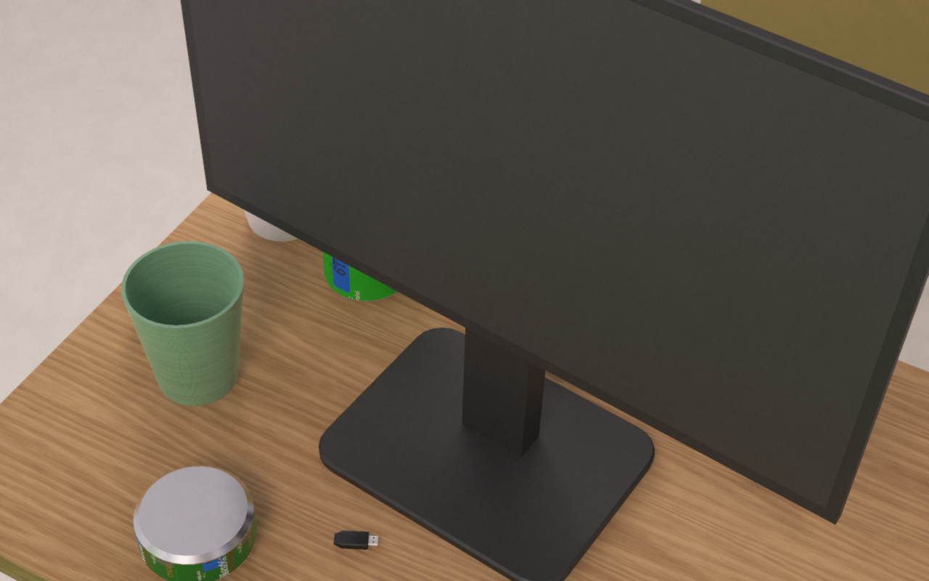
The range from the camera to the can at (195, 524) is 1024 millimetres.
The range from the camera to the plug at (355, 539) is 1052 millimetres.
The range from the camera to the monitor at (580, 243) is 899 millimetres.
